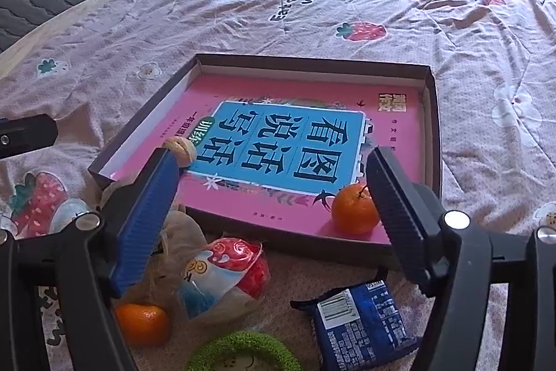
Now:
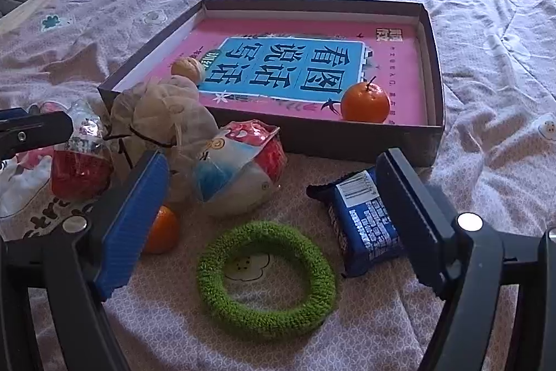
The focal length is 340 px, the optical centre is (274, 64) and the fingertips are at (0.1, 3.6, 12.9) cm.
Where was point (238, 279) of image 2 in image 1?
out of view
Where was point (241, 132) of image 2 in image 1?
[224, 256]
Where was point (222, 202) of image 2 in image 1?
[207, 318]
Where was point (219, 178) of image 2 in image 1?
[202, 302]
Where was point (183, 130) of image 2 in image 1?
[170, 237]
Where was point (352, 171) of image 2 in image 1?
[336, 287]
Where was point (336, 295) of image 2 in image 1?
out of view
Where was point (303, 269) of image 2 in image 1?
out of view
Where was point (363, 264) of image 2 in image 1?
out of view
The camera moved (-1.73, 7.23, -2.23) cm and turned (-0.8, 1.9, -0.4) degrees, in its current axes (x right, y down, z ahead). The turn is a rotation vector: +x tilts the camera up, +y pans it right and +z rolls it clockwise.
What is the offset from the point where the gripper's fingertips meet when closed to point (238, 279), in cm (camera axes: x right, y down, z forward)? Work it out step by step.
Same point in image 1: out of view, so can't triangulate
Depth by eye ≈ 17.4 cm
Right of the camera ≈ -2.2 cm
Down from the camera ≈ 12.9 cm
Offset = (right, down, depth) − fingertips = (-2.2, 12.9, 17.4) − (0.1, 3.6, 12.9) = (-2.3, 9.3, 4.5) cm
Would closing now pinch that exact spot? no
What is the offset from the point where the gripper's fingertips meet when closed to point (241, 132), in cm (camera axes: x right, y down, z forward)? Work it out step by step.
Same point in image 1: (224, 256)
Lens distortion: too large to triangulate
Depth by eye ≈ 20.4 cm
Right of the camera = (x − centre x) × depth / focal length = (241 − 274) × 20.4 / 340 = -2.0 cm
Down from the camera = (y − centre y) × depth / focal length = (132 − 64) × 20.4 / 340 = 4.1 cm
Offset = (right, down, depth) − fingertips = (-2.0, 4.1, 20.4) − (0.1, 3.6, 12.9) = (-2.1, 0.5, 7.5) cm
Would closing now pinch that exact spot? no
